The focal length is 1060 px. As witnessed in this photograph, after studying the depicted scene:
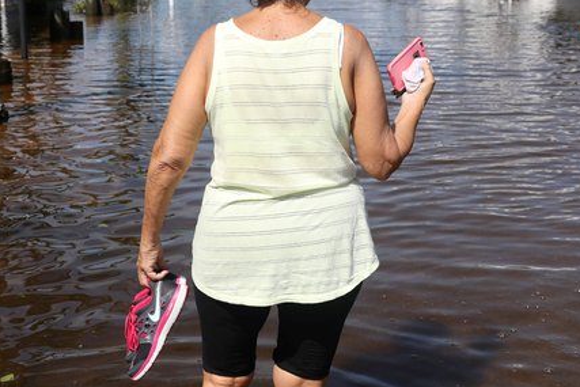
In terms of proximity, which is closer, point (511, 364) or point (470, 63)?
point (511, 364)

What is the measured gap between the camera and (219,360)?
11.2 feet

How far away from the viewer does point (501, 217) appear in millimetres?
7746

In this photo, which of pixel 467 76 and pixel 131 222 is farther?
pixel 467 76

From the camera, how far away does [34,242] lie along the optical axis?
707 centimetres

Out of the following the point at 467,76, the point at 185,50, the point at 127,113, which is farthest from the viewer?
the point at 185,50

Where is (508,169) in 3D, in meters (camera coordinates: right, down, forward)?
(1.89, -0.22, 9.37)

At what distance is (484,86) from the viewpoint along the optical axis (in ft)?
47.5

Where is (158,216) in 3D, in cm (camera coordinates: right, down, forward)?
(-42, 7, 337)

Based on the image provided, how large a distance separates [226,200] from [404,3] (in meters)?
28.3

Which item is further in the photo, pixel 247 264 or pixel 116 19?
pixel 116 19

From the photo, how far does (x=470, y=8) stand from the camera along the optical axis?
2828cm

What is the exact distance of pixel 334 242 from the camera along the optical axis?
131 inches

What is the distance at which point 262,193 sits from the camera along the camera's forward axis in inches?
130

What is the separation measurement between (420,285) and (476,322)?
626 millimetres

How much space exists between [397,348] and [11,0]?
2702 cm

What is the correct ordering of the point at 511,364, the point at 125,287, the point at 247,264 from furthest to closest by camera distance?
the point at 125,287 → the point at 511,364 → the point at 247,264

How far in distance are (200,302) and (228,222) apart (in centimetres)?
29

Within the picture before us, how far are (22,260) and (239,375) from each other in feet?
11.8

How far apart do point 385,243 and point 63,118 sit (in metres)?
5.92

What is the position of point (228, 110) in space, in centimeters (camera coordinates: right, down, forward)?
(-19, -25, 321)

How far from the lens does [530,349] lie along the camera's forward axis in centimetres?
539

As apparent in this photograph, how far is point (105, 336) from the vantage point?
5.52 m
